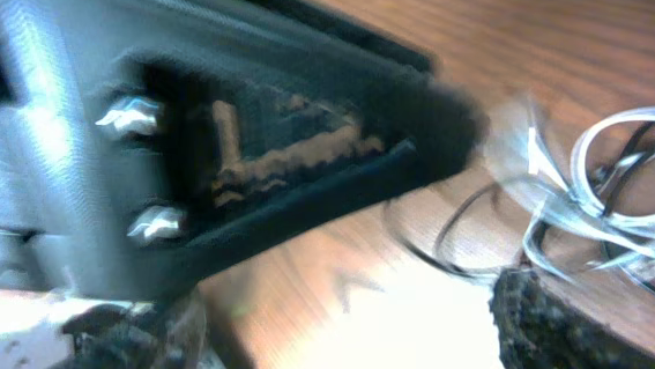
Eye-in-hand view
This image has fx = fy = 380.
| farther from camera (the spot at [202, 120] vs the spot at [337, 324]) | The spot at [337, 324] |
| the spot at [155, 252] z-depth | 3 inches |
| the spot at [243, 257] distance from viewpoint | 3 inches |
